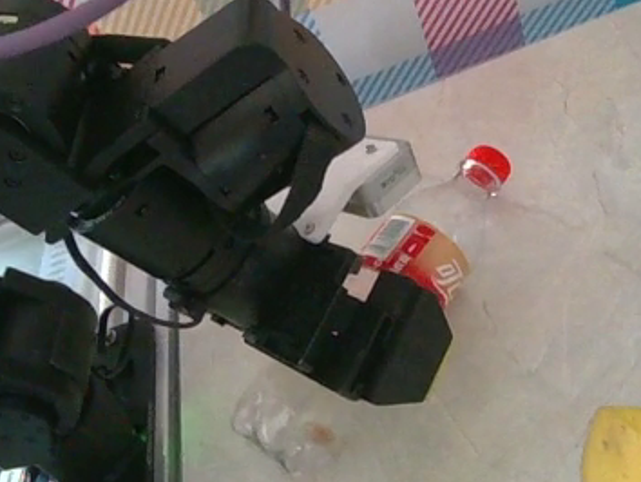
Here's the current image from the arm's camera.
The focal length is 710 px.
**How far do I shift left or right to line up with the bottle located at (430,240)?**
Probably 9.2 centimetres right.

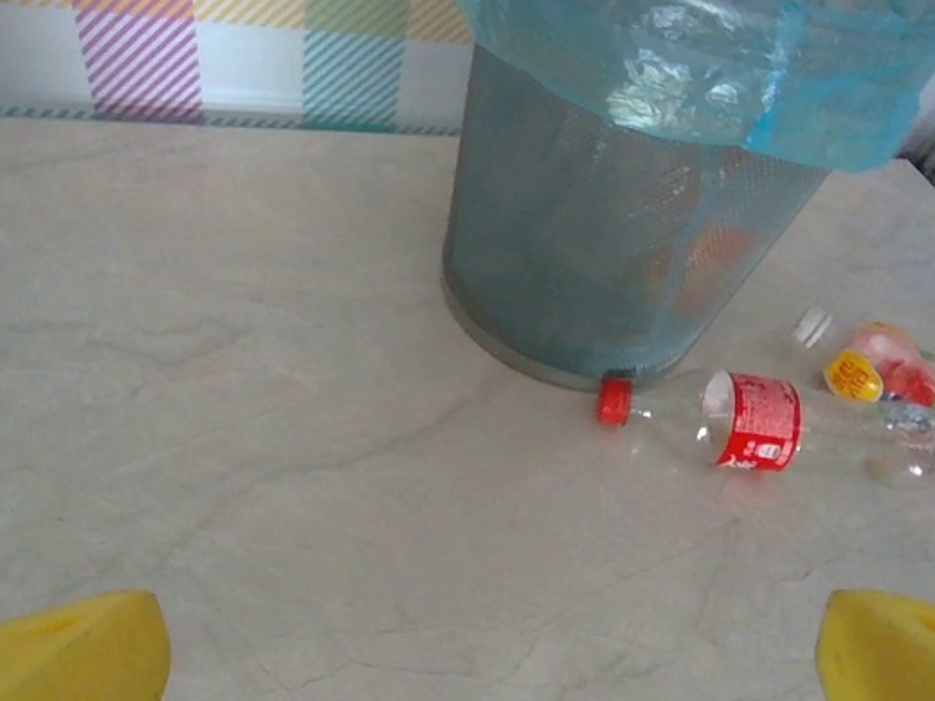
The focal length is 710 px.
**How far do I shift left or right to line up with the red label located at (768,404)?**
Probably 18.4 centimetres right.

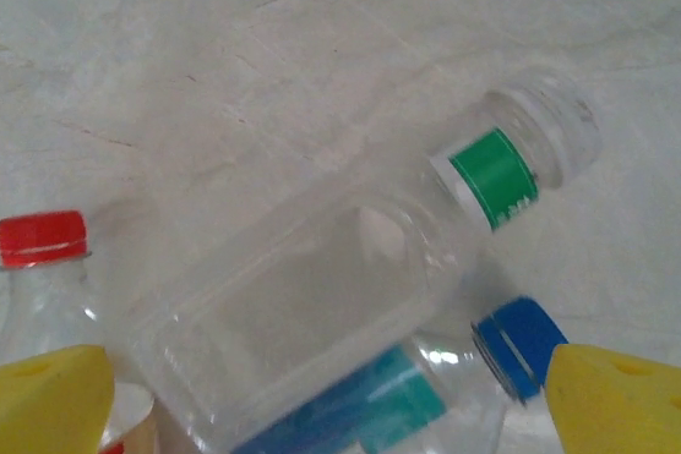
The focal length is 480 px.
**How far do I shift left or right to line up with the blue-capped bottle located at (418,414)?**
Probably 3.8 centimetres right.

